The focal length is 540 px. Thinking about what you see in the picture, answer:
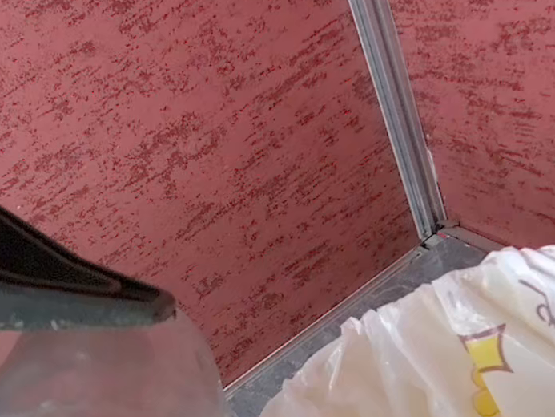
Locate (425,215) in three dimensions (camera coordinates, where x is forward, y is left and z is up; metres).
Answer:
(0.838, -0.221, -0.015)

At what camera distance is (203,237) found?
710mm

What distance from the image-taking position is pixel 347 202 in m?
0.797

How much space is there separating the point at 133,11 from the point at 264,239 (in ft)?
1.012

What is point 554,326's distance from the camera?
0.225 m

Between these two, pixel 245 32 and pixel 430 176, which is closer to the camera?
pixel 245 32

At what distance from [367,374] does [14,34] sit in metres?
0.504

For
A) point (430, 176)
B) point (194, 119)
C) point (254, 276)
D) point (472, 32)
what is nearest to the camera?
point (472, 32)

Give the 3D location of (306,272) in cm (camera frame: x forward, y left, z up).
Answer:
(79.5, -4.1, -9.1)

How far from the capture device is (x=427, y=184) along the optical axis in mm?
820

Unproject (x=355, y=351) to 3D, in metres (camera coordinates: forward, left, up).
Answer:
(0.246, -0.036, -0.063)

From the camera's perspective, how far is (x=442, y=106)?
722 mm

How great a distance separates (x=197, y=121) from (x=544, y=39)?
0.370 m

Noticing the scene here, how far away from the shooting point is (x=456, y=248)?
75.8 centimetres

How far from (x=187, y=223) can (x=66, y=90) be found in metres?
0.203

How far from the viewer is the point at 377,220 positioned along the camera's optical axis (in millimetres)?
828

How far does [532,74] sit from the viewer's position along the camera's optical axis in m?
0.570

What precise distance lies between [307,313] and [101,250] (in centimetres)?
32.4

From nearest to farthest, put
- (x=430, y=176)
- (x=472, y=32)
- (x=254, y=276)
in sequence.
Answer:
(x=472, y=32) → (x=254, y=276) → (x=430, y=176)

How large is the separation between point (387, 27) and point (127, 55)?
0.324 meters

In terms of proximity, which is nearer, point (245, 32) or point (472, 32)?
point (472, 32)

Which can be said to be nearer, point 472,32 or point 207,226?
point 472,32

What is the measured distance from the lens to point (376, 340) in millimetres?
249
